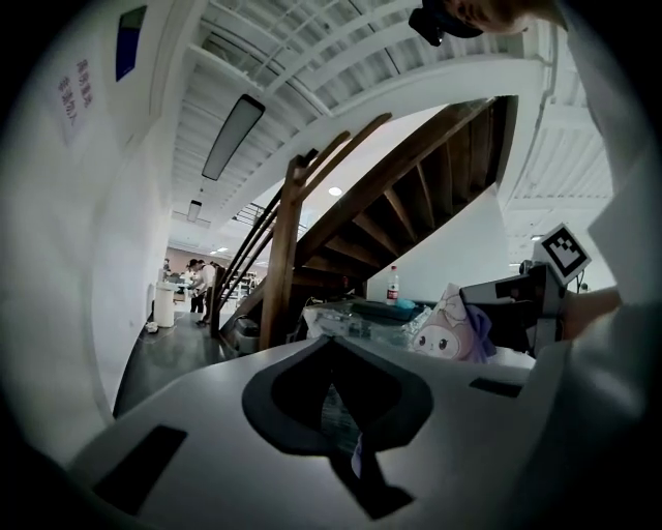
Range to point (211, 332)? A rough figure will do. Use a full sentence.
Answer: From the viewpoint of this photo, point (211, 332) is 2.3 m away.
What's the as-the-crow-flies distance from point (375, 291) to the garment at (455, 326)? A rough figure will do. Use a full sentence.
Answer: The distance of point (375, 291) from the garment at (455, 326) is about 2.0 m.
